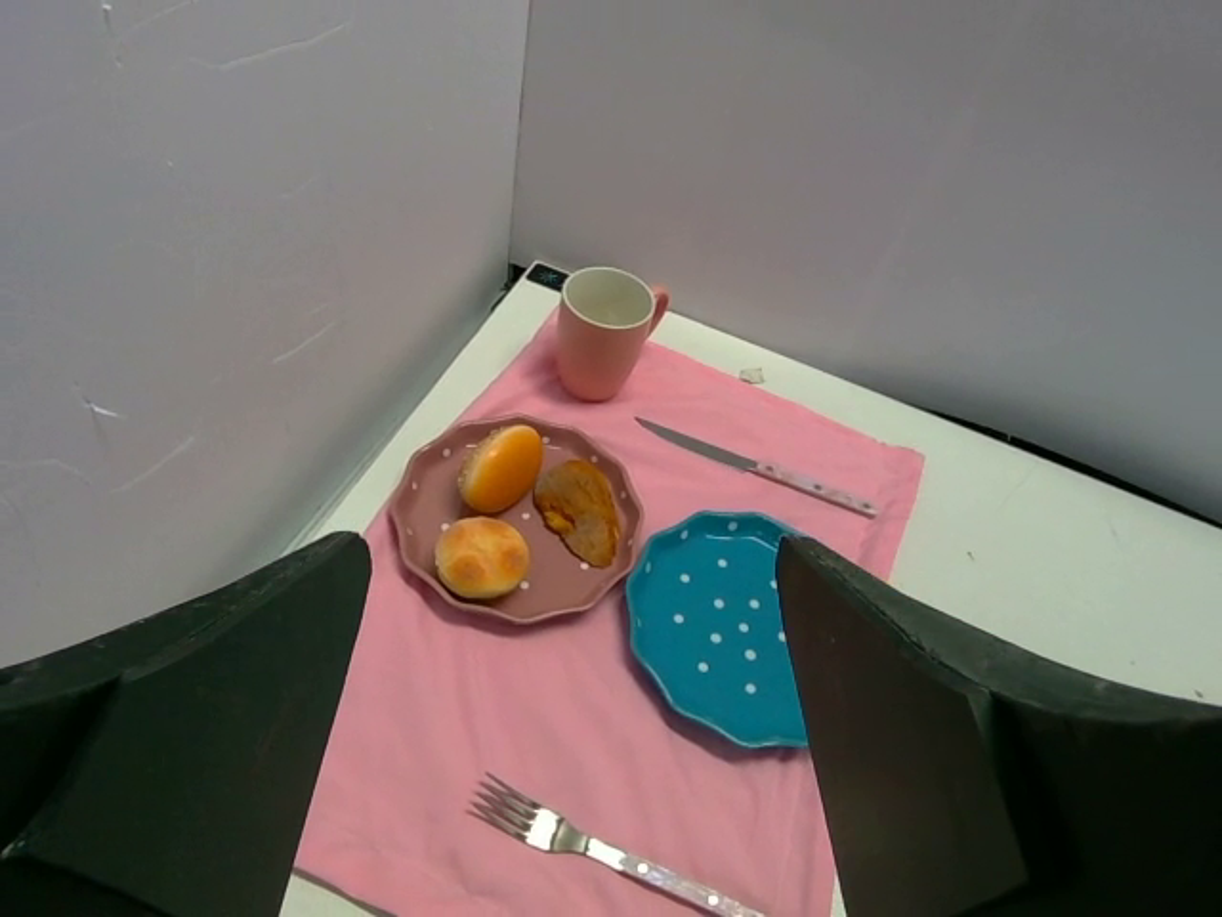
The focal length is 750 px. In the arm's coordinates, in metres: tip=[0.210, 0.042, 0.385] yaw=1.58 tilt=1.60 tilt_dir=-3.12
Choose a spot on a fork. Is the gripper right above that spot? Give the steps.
Fork: at (503, 807)
Going straight down, the gripper lands at: (455, 913)
Gap right in the image: about 0.022 m
Gap up in the image: about 0.060 m
Image right, in the arm's axes = (cos(yaw), sin(yaw)) = (cos(1.58), sin(1.58)) = (-0.009, 1.000)
Image up, in the arm's axes = (-sin(yaw), cos(yaw)) = (-1.000, -0.009)
Move = gap right * image right + gap up * image up = 0.022 * (-0.009, 1.000) + 0.060 * (-1.000, -0.009) = (-0.060, 0.021) m
Goal = tip + move = (0.210, 0.042) + (-0.060, 0.021) = (0.150, 0.063) m
Length of the move = sqrt((-0.060)^2 + 0.021^2) = 0.064 m
Lined up (within 0.02 m)? 0.064 >= 0.02, so no
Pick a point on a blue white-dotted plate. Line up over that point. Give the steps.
Blue white-dotted plate: at (707, 631)
Going straight down, the gripper lands at: (455, 913)
Gap right in the image: about 0.163 m
Gap up in the image: about 0.194 m
Image right, in the arm's axes = (cos(yaw), sin(yaw)) = (cos(1.58), sin(1.58)) = (-0.009, 1.000)
Image up, in the arm's axes = (-sin(yaw), cos(yaw)) = (-1.000, -0.009)
Move = gap right * image right + gap up * image up = 0.163 * (-0.009, 1.000) + 0.194 * (-1.000, -0.009) = (-0.195, 0.161) m
Goal = tip + move = (0.210, 0.042) + (-0.195, 0.161) = (0.015, 0.203) m
Length of the move = sqrt((-0.195)^2 + 0.161^2) = 0.253 m
Lined up already (within 0.02 m)? 0.253 >= 0.02, so no
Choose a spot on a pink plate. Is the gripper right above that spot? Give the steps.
Pink plate: at (562, 583)
Going straight down, the gripper lands at: (455, 913)
Gap right in the image: about 0.051 m
Gap up in the image: about 0.221 m
Image right, in the arm's axes = (cos(yaw), sin(yaw)) = (cos(1.58), sin(1.58)) = (-0.009, 1.000)
Image up, in the arm's axes = (-sin(yaw), cos(yaw)) = (-1.000, -0.009)
Move = gap right * image right + gap up * image up = 0.051 * (-0.009, 1.000) + 0.221 * (-1.000, -0.009) = (-0.221, 0.049) m
Goal = tip + move = (0.210, 0.042) + (-0.221, 0.049) = (-0.011, 0.091) m
Length of the move = sqrt((-0.221)^2 + 0.049^2) = 0.226 m
Lined up (within 0.02 m)? 0.226 >= 0.02, so no
